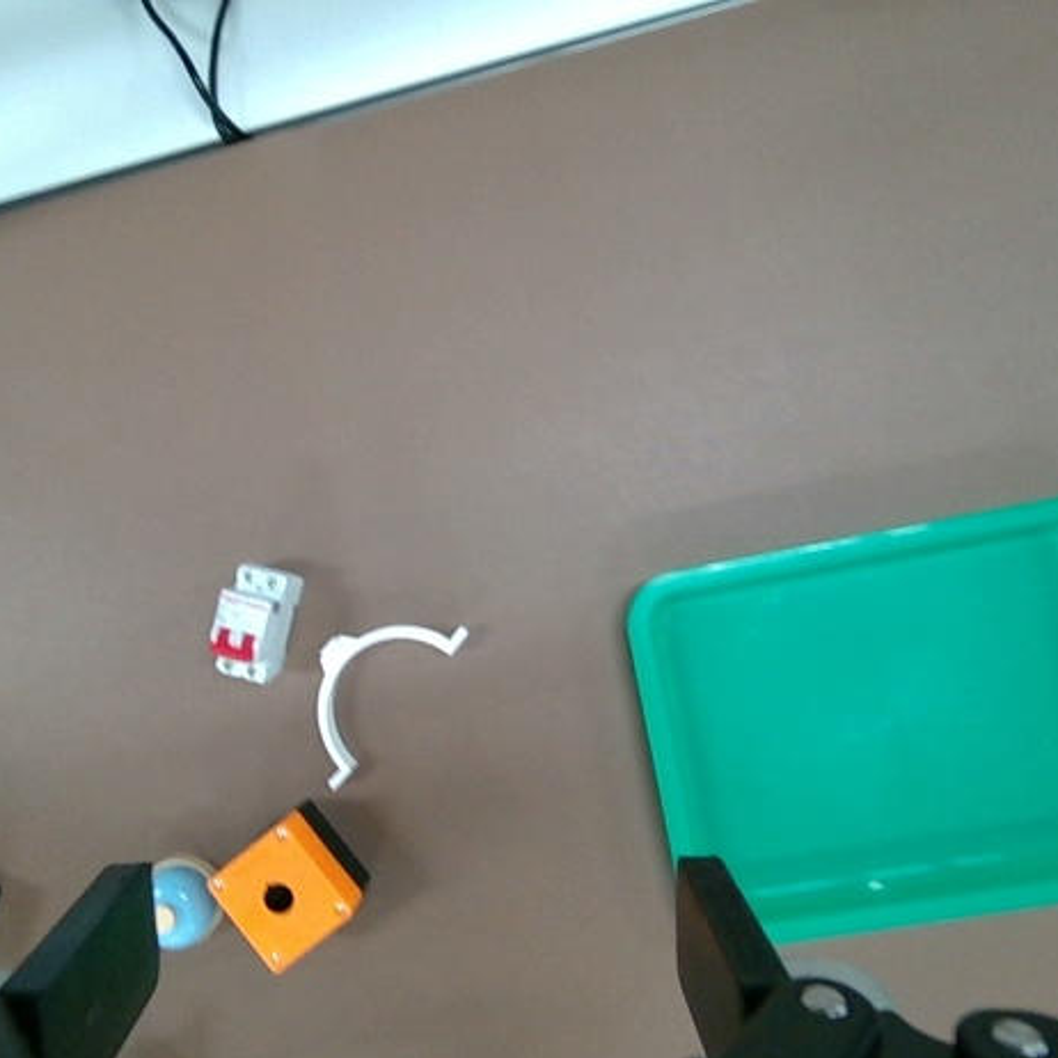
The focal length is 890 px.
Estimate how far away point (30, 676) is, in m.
0.686
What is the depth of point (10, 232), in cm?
68.3
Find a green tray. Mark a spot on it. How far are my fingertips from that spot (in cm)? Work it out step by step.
Where the fingertips would meet: at (416, 875), depth ~ 16.4 cm
Green tray: at (910, 727), depth ~ 61.3 cm
Ahead = object depth - fingertip depth = 61.3 - 16.4 = 44.9 cm
Right of the fingertips ~ 31.4 cm
Down from the fingertips ~ 6.1 cm
Total distance = sqrt(ahead**2 + right**2 + down**2) = sqrt(44.9**2 + 31.4**2 + 6.1**2) = 55.1 cm
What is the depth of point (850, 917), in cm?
59.8
